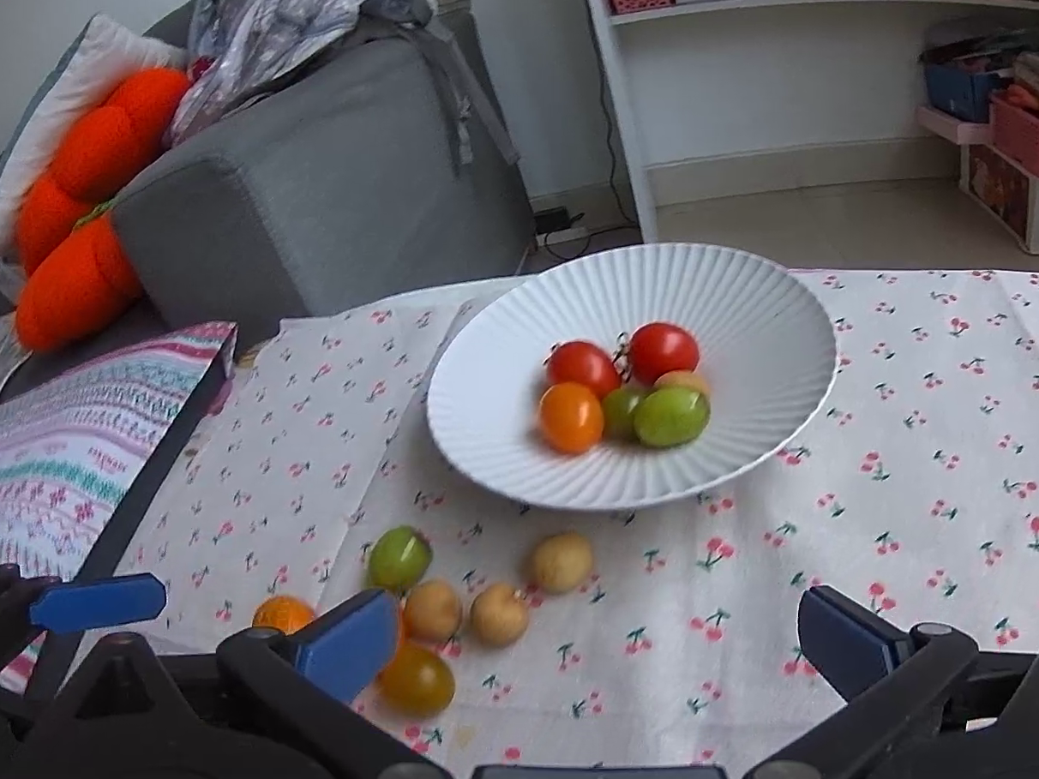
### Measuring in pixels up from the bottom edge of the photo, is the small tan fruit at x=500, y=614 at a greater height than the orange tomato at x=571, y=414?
no

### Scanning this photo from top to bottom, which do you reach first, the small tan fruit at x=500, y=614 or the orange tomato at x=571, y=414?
the orange tomato

